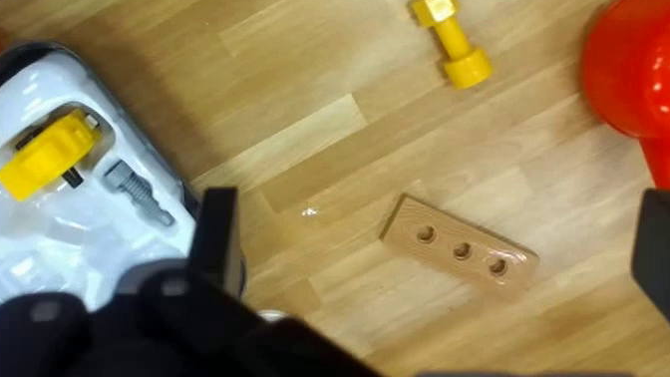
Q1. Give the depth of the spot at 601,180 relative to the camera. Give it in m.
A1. 0.551 metres

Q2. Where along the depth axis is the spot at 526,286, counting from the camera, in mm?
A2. 569 millimetres

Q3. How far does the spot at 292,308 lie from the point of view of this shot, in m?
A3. 0.560 metres

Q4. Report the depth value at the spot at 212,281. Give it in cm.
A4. 12.0 centimetres

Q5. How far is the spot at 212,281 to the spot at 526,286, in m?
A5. 0.481 metres

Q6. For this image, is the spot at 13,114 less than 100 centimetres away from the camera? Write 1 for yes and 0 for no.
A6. 1

